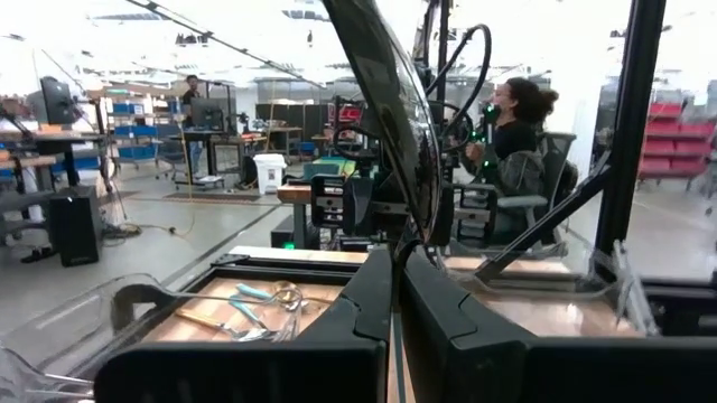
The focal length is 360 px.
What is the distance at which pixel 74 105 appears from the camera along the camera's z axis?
3.589 m

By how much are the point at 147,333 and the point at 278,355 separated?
597mm

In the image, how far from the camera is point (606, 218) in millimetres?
610

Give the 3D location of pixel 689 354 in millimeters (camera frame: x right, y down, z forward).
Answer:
(32, 15, 35)

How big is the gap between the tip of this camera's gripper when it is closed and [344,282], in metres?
0.598

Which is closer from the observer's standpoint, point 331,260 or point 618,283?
point 618,283

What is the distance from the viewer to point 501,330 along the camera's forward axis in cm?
6.0

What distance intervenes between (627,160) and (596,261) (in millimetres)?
171

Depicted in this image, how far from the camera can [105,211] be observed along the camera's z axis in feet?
12.419

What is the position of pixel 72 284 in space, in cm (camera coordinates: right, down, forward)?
(-204.6, 57.2, 254.2)

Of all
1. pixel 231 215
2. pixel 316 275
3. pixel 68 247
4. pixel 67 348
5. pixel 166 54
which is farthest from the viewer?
pixel 166 54

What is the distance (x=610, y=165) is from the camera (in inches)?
23.24

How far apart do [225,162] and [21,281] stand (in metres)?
3.282

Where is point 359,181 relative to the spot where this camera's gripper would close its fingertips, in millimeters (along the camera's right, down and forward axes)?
(-12, -41, 248)

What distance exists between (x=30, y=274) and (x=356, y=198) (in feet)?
11.400

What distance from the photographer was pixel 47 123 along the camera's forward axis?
11.306ft

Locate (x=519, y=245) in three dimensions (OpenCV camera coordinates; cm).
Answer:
(28.1, 7.4, 64.1)

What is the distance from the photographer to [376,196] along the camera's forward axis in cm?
35.8

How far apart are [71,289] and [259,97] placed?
144.87 inches

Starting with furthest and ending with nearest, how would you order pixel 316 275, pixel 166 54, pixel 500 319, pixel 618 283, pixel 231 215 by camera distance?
pixel 166 54, pixel 231 215, pixel 316 275, pixel 618 283, pixel 500 319

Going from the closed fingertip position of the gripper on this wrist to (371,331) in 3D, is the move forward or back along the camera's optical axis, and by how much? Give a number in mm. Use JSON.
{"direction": "back", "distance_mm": 50}

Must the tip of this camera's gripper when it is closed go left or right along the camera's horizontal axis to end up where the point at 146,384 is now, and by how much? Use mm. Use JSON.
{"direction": "left", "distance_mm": 31}

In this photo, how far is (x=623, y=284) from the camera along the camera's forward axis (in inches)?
20.25

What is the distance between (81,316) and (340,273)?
0.409 metres

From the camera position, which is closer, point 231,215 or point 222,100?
point 231,215

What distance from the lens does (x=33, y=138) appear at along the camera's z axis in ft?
10.751

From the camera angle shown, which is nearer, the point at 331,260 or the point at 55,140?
the point at 331,260
